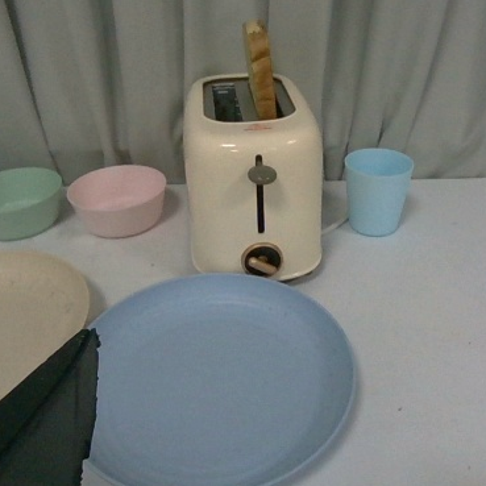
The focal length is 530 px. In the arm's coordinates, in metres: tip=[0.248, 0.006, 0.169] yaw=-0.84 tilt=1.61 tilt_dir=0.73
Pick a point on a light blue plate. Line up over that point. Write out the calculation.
Light blue plate: at (215, 381)
Spot straight below the gripper: below the picture
Gap right in the picture ≈ -0.042 m
Gap up in the picture ≈ 0.231 m
Picture right, in the arm's axes = (cos(yaw), sin(yaw)) = (cos(-0.84), sin(-0.84)) = (0.667, -0.745)
Picture up, in the arm's axes = (-sin(yaw), cos(yaw)) = (0.745, 0.667)
Move = gap right × picture right + gap up × picture up = -0.042 × (0.667, -0.745) + 0.231 × (0.745, 0.667) = (0.144, 0.185) m
New position = tip + move = (0.248, 0.006) + (0.144, 0.185) = (0.392, 0.191) m
Distance to move = √(0.144² + 0.185²) = 0.234 m
Already lined up (within 0.02 m)? 0.234 ≥ 0.02, so no
